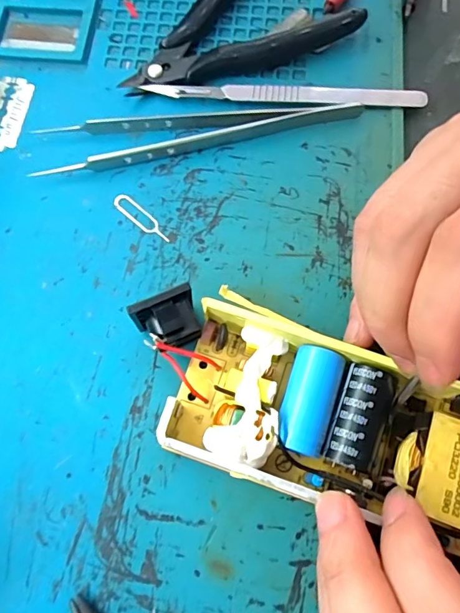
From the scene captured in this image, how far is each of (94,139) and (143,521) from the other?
0.563ft

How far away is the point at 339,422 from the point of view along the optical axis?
156mm

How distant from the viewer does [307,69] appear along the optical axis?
8.75 inches

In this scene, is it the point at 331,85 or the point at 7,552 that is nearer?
the point at 7,552

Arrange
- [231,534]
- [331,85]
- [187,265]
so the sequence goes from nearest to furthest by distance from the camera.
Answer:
[231,534] → [187,265] → [331,85]

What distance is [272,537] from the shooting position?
0.165 metres

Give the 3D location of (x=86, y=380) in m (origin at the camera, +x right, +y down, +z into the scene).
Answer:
(-0.059, 0.030, 0.183)

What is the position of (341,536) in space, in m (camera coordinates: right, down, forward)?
(0.032, 0.066, 0.127)

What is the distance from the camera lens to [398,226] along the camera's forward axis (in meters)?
0.129

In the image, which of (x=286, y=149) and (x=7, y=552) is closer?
(x=7, y=552)

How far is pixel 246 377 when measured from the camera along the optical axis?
0.162 meters

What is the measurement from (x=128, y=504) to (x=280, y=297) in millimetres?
102

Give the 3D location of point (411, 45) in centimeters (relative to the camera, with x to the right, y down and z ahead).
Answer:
(9.3, -13.3, 22.6)

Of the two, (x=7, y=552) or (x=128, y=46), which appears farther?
(x=128, y=46)

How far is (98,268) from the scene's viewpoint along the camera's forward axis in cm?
19.6

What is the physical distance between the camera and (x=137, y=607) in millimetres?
159

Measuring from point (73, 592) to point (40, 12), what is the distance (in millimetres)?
274

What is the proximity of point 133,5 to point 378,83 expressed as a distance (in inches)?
5.35

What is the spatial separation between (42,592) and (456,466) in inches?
6.02

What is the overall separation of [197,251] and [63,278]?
60 millimetres

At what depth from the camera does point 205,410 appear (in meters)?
0.173

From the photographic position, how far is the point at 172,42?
0.728 ft

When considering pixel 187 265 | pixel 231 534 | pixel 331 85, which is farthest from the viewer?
pixel 331 85
